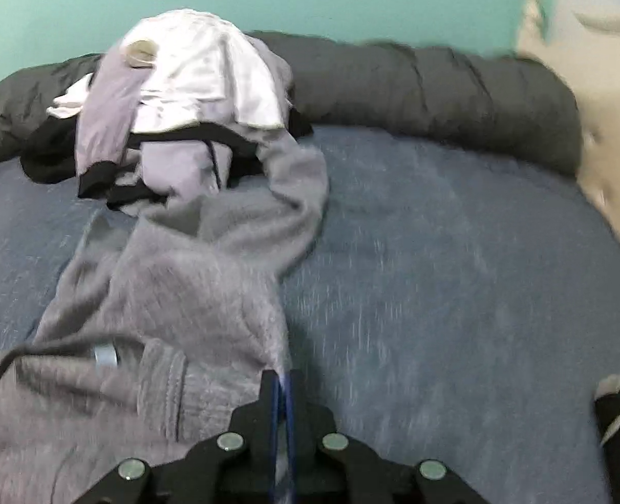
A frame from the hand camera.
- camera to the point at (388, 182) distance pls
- 47.2 centimeters
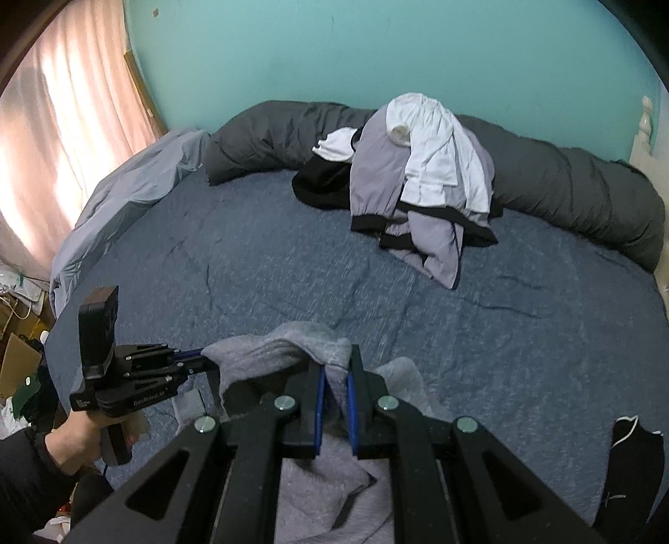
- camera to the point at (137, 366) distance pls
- 20.5 centimeters
